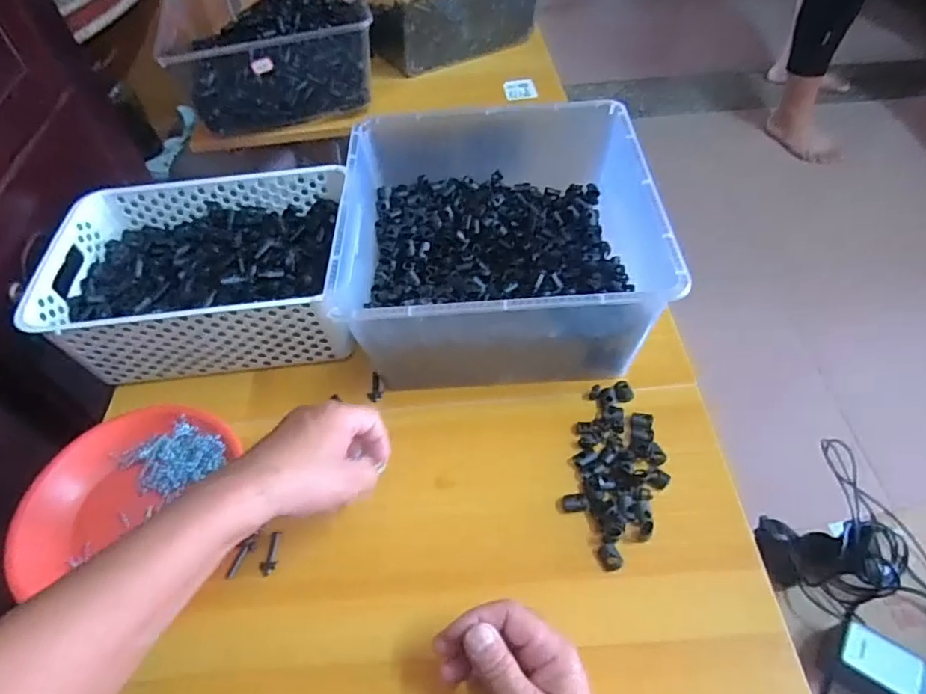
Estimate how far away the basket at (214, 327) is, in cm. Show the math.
Endpoints: (19, 296), (337, 262)
True span ~ 34.0 cm
Span in pixels = sqrt((337 - 19)**2 + (296 - 262)**2) = 320 px
Focal length ~ 570 px
Distance from the camera = focal length * true span / span in pixels = 570 * 34.0 / 320 = 60.6 cm
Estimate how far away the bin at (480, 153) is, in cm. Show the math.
Endpoints: (331, 282), (691, 280)
True span ~ 37.3 cm
Span in pixels = sqrt((691 - 331)**2 + (282 - 280)**2) = 360 px
Distance from the camera = focal length * true span / span in pixels = 570 * 37.3 / 360 = 59.1 cm
